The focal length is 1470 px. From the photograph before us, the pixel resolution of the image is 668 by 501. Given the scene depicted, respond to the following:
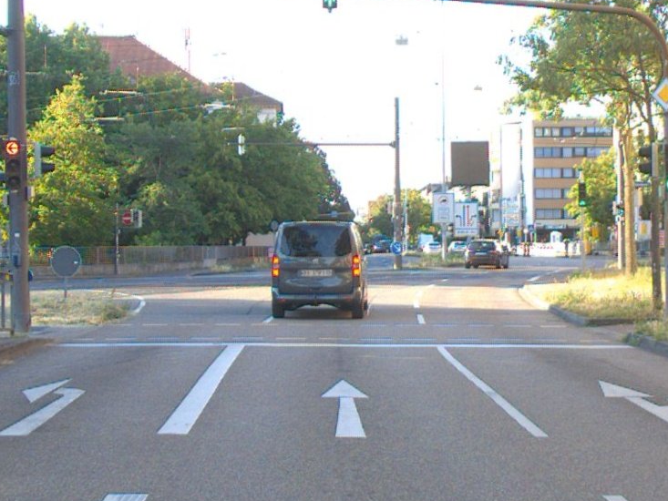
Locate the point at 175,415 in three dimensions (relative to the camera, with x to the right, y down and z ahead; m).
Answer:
(-1.42, 1.41, 13.26)

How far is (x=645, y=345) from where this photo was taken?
22552mm

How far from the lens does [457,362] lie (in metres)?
19.4

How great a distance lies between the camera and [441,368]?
60.5 feet

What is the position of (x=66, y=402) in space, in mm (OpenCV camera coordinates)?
(-2598, 1405, 14386)

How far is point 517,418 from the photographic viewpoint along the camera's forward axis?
13179 mm

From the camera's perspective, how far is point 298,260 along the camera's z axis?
28.8 m

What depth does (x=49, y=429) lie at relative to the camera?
12357 millimetres

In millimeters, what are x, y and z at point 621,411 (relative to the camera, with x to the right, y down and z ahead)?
(2696, 1432, 13747)

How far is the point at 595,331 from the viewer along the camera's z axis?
2652 centimetres

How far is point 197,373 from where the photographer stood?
1743cm

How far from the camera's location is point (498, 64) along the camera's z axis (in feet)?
95.7
